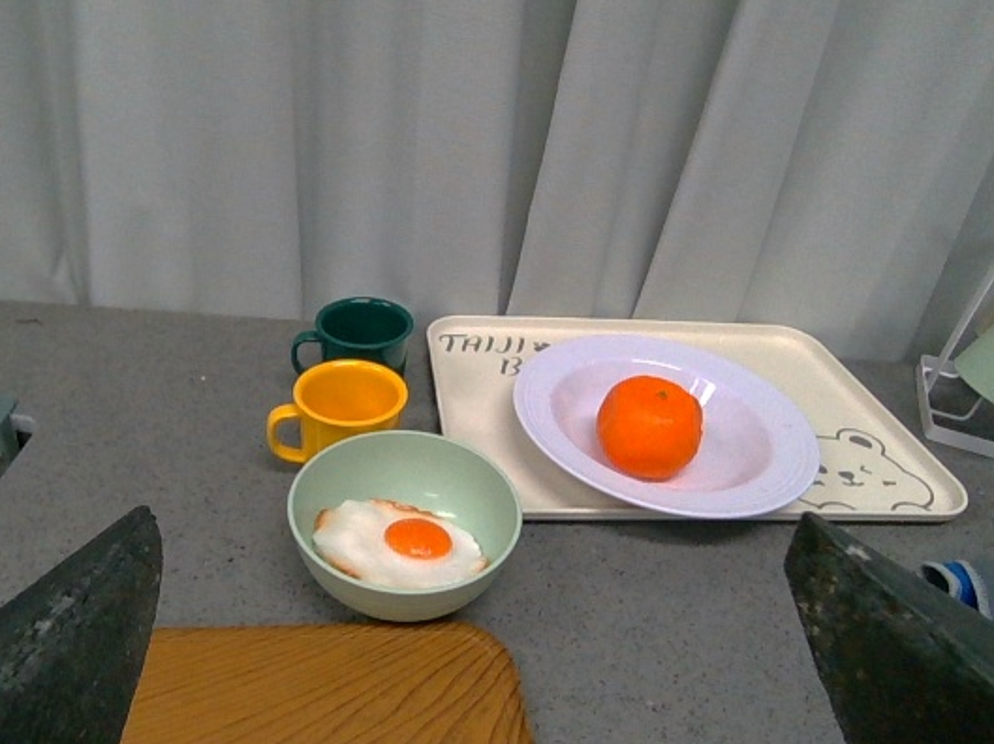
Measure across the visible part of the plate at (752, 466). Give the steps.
True span ≈ 22.3 cm
Edges: (516, 385), (817, 467)
Span in the image = √((817 − 516)² + (467 − 385)²) = 312 px
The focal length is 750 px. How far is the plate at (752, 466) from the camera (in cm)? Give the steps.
Depth = focal length × true span / span in the image = 750 × 22.3 / 312 = 53.6 cm
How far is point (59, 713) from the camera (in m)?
0.074
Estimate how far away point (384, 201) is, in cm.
66.0
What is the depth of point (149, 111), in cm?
62.0
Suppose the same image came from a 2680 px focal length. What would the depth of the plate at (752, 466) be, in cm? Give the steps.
Depth = focal length × true span / span in the image = 2680 × 22.3 / 312 = 191.6 cm
